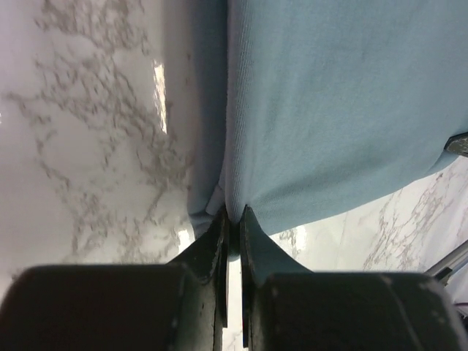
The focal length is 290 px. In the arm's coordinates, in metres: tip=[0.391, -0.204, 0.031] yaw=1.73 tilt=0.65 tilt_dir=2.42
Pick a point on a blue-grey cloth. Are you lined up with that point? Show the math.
Blue-grey cloth: pixel (337, 106)
Going straight down, the gripper lands at: (222, 200)
Error right in the picture ≈ 0.084 m
Error up in the picture ≈ 0.041 m
Picture right, in the arm's axes = (cos(yaw), sin(yaw)) = (cos(1.73), sin(1.73)) = (-0.159, 0.987)
Picture up, in the arm's axes = (-sin(yaw), cos(yaw)) = (-0.987, -0.159)
Move = error right × picture right + error up × picture up = 0.084 × (-0.159, 0.987) + 0.041 × (-0.987, -0.159) = (-0.054, 0.076) m
New position = tip + move = (0.391, -0.204) + (-0.054, 0.076) = (0.337, -0.128) m
Length of the move = √((-0.054)² + 0.076²) = 0.093 m
Lined up (within 0.02 m)? 0.093 ≥ 0.02, so no
